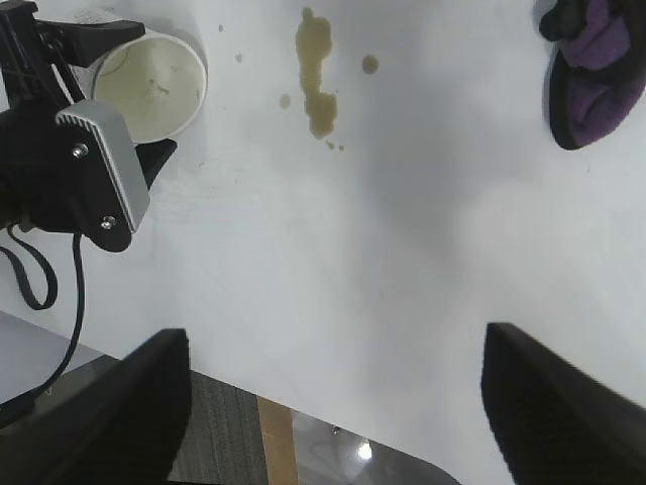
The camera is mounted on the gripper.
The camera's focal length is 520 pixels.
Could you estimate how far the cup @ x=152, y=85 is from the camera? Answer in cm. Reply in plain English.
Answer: The z-distance from the camera to the cup @ x=152, y=85 is 41.9 centimetres.
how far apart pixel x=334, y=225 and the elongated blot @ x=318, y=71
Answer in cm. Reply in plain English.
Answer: Measured point to point, pixel x=334, y=225 and the elongated blot @ x=318, y=71 are 10.8 centimetres apart.
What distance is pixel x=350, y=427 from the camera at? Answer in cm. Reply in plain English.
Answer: Relative to the camera, pixel x=350, y=427 sits at a depth of 40.3 centimetres.
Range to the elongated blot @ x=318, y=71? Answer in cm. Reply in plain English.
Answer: Seen from the camera, the elongated blot @ x=318, y=71 lies at a depth of 35.4 centimetres.
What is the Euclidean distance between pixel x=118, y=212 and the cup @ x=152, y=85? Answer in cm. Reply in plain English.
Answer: distance from pixel x=118, y=212 to the cup @ x=152, y=85 is roughly 18.7 centimetres
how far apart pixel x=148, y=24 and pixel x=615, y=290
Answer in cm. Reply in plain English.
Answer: From pixel x=148, y=24 to pixel x=615, y=290 it is 40.0 centimetres.
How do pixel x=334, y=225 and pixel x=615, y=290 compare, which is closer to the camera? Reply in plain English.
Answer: For pixel x=334, y=225 versus pixel x=615, y=290, closer to the camera is pixel x=615, y=290.
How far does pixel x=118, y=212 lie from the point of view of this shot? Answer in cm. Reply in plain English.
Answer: Pixel x=118, y=212 lies at roughly 26.9 centimetres from the camera.
